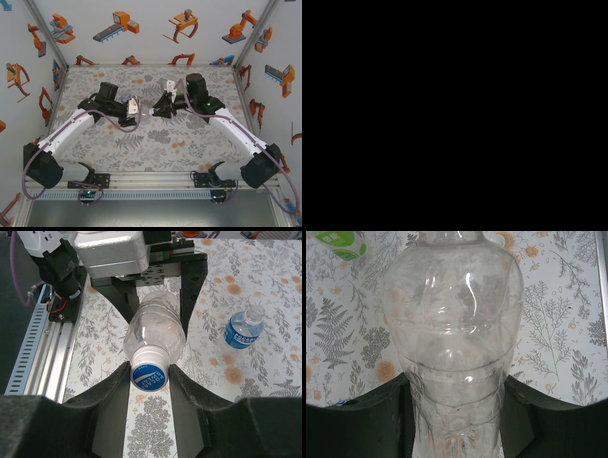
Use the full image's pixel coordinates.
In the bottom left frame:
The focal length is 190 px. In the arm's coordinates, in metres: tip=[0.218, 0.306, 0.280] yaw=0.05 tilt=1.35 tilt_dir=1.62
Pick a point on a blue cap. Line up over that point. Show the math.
Blue cap: pixel (149, 365)
Going straight down, the gripper lands at: (149, 367)
Gap right in the image ≈ -0.001 m
Gap up in the image ≈ -0.004 m
Image right, in the arm's axes = (cos(yaw), sin(yaw)) = (cos(0.05), sin(0.05)) = (0.999, 0.050)
Image up, in the arm's axes = (-sin(yaw), cos(yaw)) = (-0.050, 0.999)
Move = gap right × image right + gap up × image up = -0.001 × (0.999, 0.050) + (-0.004) × (-0.050, 0.999) = (-0.001, -0.004) m
Goal = tip + move = (0.218, 0.306) + (-0.001, -0.004) = (0.217, 0.302) m
Distance to move = √((-0.001)² + (-0.004)²) = 0.004 m
Lined up before the move (within 0.02 m)? 0.004 < 0.02, so yes
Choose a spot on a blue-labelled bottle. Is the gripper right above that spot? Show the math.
Blue-labelled bottle: pixel (243, 337)
Going straight down, the gripper lands at: (149, 367)
Gap right in the image ≈ 0.173 m
Gap up in the image ≈ 0.115 m
Image right, in the arm's axes = (cos(yaw), sin(yaw)) = (cos(0.05), sin(0.05)) = (0.999, 0.050)
Image up, in the arm's axes = (-sin(yaw), cos(yaw)) = (-0.050, 0.999)
Move = gap right × image right + gap up × image up = 0.173 × (0.999, 0.050) + 0.115 × (-0.050, 0.999) = (0.167, 0.124) m
Goal = tip + move = (0.218, 0.306) + (0.167, 0.124) = (0.385, 0.430) m
Distance to move = √(0.167² + 0.124²) = 0.208 m
Lined up (within 0.02 m)? 0.208 ≥ 0.02, so no
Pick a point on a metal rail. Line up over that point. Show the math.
Metal rail: pixel (40, 354)
Going straight down, the gripper lands at: (149, 367)
Gap right in the image ≈ -0.260 m
Gap up in the image ≈ 0.128 m
Image right, in the arm's axes = (cos(yaw), sin(yaw)) = (cos(0.05), sin(0.05)) = (0.999, 0.050)
Image up, in the arm's axes = (-sin(yaw), cos(yaw)) = (-0.050, 0.999)
Move = gap right × image right + gap up × image up = -0.260 × (0.999, 0.050) + 0.128 × (-0.050, 0.999) = (-0.266, 0.115) m
Goal = tip + move = (0.218, 0.306) + (-0.266, 0.115) = (-0.048, 0.421) m
Distance to move = √((-0.266)² + 0.115²) = 0.290 m
Lined up before the move (within 0.02 m)? 0.290 ≥ 0.02, so no
